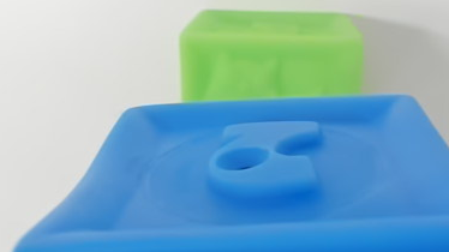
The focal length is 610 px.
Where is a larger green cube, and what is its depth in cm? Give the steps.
Position in the image: (237, 53)
Opposite edges: (181, 55), (363, 55)
Size in the image = 363 - 181 = 182 px
True size ~ 5.3 cm
Distance = focal length * true size / size in the image = 610 * 5.3 / 182 = 17.8 cm
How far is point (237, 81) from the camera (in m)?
0.180
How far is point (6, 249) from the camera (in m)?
0.251
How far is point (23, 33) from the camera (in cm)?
22.7
